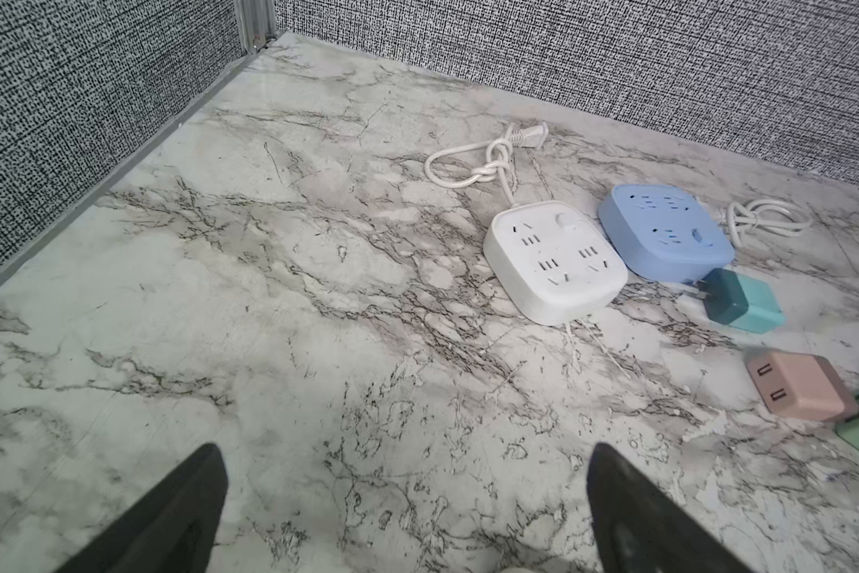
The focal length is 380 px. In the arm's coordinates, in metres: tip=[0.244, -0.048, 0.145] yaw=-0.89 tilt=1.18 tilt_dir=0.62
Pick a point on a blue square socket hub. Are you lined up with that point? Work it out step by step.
Blue square socket hub: pixel (670, 243)
Spot straight below the gripper: (359, 538)
Gap right in the picture ≈ 0.264 m
Gap up in the picture ≈ 0.200 m
Picture right, in the arm's axes = (cos(yaw), sin(yaw)) = (cos(-0.89), sin(-0.89)) = (0.629, -0.777)
Picture up, in the arm's axes = (-sin(yaw), cos(yaw)) = (0.777, 0.629)
Move = gap right × picture right + gap up × picture up = 0.264 × (0.629, -0.777) + 0.200 × (0.777, 0.629) = (0.321, -0.079) m
Target = tip + move = (0.244, -0.048) + (0.321, -0.079) = (0.565, -0.127) m
Length of the move = √(0.321² + (-0.079)²) = 0.331 m
Lined up (within 0.02 m)? 0.331 ≥ 0.02, so no
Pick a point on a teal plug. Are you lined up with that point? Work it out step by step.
Teal plug: pixel (738, 302)
Spot straight below the gripper: (359, 538)
Gap right in the picture ≈ 0.302 m
Gap up in the picture ≈ 0.148 m
Picture right, in the arm's axes = (cos(yaw), sin(yaw)) = (cos(-0.89), sin(-0.89)) = (0.629, -0.777)
Picture up, in the arm's axes = (-sin(yaw), cos(yaw)) = (0.777, 0.629)
Move = gap right × picture right + gap up × picture up = 0.302 × (0.629, -0.777) + 0.148 × (0.777, 0.629) = (0.305, -0.142) m
Target = tip + move = (0.244, -0.048) + (0.305, -0.142) = (0.549, -0.190) m
Length of the move = √(0.305² + (-0.142)²) = 0.336 m
Lined up (within 0.02 m)? 0.336 ≥ 0.02, so no
